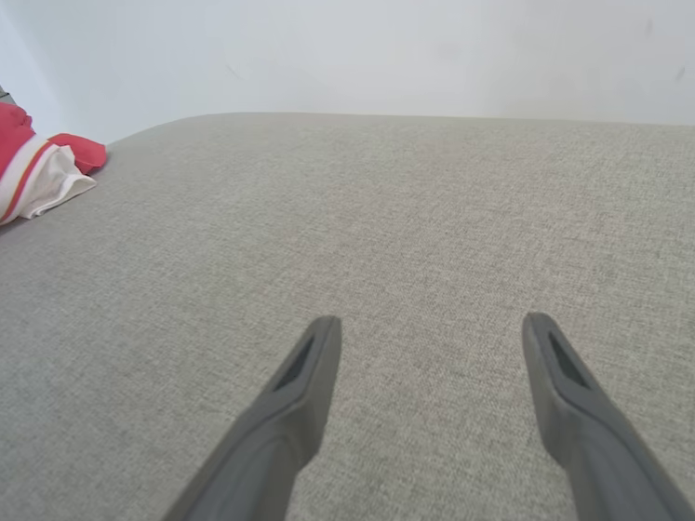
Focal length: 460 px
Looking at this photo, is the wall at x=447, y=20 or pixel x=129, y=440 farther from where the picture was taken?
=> The wall at x=447, y=20 sits farther back.
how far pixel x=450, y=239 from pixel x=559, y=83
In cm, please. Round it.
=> Looks like 35 centimeters.
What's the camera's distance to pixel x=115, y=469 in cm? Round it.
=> It's about 16 centimeters away.
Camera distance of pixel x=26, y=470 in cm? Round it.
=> Approximately 17 centimeters.
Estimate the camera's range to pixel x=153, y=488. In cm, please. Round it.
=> 15 centimeters, roughly.
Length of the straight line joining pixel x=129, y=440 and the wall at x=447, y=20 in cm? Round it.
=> Best guess: 49 centimeters.
